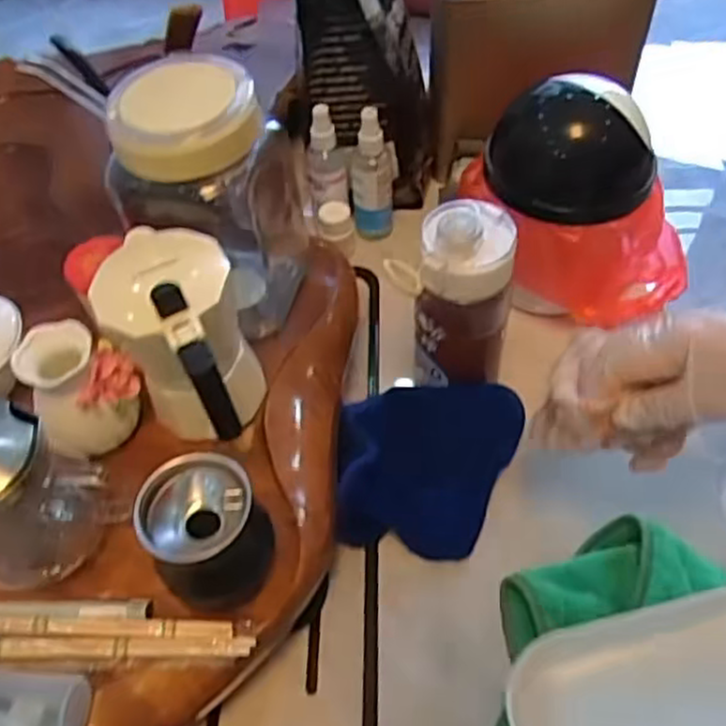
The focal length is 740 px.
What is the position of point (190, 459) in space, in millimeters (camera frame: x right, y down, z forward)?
(-100, 56, 432)

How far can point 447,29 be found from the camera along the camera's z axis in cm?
64.8

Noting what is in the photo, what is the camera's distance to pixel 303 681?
0.505m

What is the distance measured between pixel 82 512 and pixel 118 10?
1.947 meters

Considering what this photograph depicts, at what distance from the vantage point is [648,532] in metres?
0.511

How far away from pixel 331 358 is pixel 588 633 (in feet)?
0.889

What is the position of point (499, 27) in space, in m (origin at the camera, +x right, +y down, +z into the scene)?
(0.118, -0.291, 0.643)

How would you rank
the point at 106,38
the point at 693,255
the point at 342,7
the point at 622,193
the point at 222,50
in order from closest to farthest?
the point at 622,193 < the point at 342,7 < the point at 222,50 < the point at 693,255 < the point at 106,38

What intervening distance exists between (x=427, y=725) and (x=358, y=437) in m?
0.206

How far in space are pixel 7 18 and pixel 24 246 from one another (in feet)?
4.846

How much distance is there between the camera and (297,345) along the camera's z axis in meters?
0.583

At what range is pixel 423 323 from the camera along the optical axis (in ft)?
1.802

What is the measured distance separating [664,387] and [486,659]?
225mm

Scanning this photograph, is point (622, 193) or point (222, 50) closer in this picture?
point (622, 193)

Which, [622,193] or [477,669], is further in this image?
[622,193]

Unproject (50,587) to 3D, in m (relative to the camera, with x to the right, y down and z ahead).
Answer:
(-0.197, 0.141, 0.466)

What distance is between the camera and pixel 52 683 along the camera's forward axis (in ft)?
1.369

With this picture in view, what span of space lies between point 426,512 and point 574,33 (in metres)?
0.437

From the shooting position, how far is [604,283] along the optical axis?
62.4 centimetres

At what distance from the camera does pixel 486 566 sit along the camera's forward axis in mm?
542

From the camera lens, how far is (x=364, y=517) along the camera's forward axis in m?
0.562

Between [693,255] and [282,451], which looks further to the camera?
[693,255]

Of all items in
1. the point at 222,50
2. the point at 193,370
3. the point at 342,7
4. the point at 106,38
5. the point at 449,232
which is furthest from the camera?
the point at 106,38
